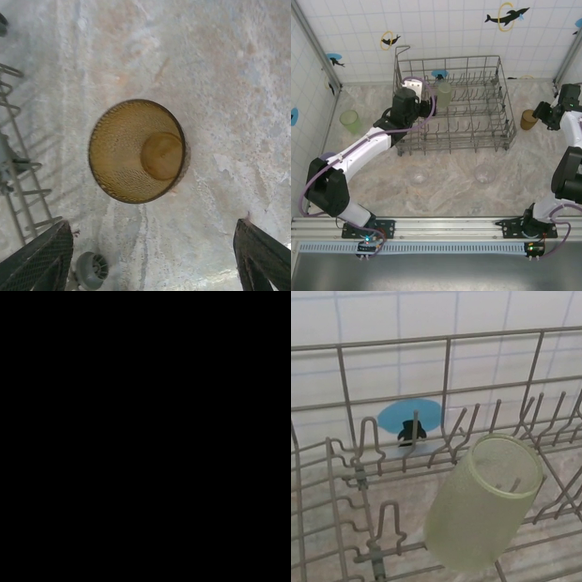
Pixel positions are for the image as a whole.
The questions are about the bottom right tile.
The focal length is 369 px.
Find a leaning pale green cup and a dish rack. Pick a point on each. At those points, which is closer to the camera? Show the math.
Leaning pale green cup: at (483, 499), depth ≈ 25.8 cm
Dish rack: at (447, 346), depth ≈ 40.3 cm
Comparison: 25.8 < 40.3
Closer: leaning pale green cup
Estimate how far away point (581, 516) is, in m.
0.399
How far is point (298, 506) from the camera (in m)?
0.385
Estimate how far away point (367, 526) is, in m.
0.402
